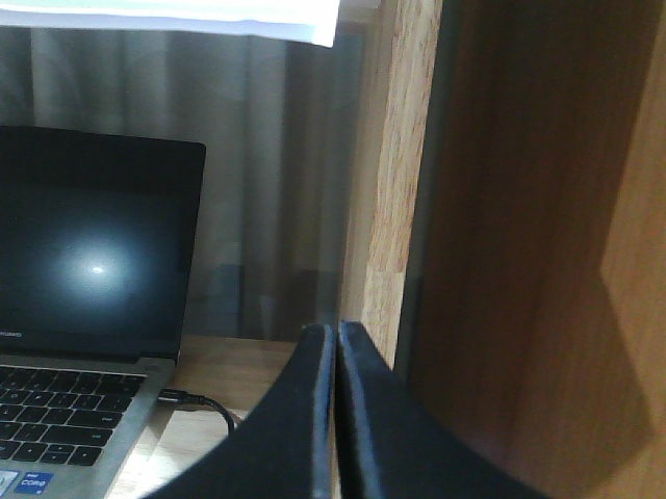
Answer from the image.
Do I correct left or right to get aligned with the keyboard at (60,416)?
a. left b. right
a.
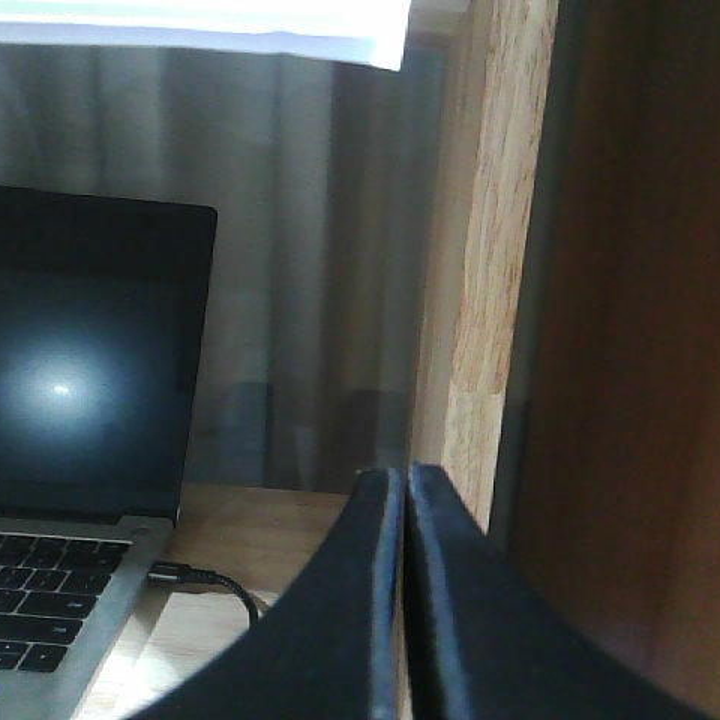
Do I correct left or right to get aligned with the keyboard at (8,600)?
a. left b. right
a.
